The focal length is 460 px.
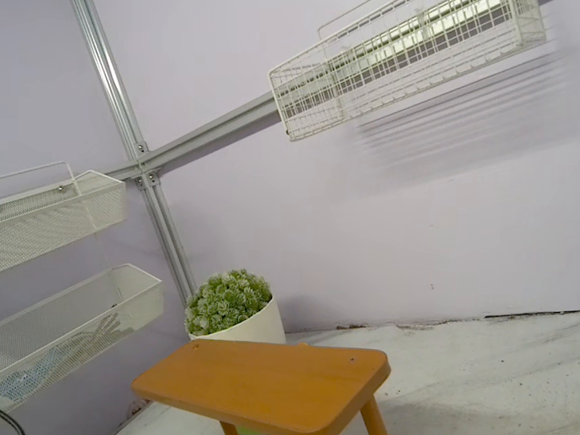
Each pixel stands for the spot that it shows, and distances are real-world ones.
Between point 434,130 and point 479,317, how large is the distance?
258 millimetres

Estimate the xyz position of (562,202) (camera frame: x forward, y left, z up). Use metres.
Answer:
(0.571, -0.329, 0.016)

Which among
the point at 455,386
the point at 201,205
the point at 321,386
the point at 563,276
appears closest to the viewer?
the point at 321,386

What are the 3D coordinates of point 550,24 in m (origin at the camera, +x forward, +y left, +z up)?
(0.535, -0.291, 0.201)

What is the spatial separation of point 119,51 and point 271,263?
0.50 meters

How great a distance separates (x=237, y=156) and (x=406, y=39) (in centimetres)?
35.7

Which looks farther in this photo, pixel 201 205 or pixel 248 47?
pixel 201 205

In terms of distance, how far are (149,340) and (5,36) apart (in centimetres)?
58.9

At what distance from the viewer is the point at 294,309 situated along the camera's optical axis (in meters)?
0.86

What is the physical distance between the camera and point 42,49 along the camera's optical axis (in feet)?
2.82

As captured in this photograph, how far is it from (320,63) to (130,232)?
0.51m

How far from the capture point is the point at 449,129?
62.0 centimetres

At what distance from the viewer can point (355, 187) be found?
718 millimetres

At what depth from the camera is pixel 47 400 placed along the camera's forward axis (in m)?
0.75

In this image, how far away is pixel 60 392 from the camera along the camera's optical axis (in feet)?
2.53

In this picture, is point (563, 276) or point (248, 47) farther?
point (248, 47)

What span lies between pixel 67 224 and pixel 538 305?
27.48 inches

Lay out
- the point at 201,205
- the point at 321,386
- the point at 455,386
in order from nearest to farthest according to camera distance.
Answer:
the point at 321,386 < the point at 455,386 < the point at 201,205

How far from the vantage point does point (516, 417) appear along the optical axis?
45.6 cm

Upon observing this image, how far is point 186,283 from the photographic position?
1005 mm

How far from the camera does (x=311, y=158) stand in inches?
29.39

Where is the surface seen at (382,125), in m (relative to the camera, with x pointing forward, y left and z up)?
(0.668, -0.131, 0.122)
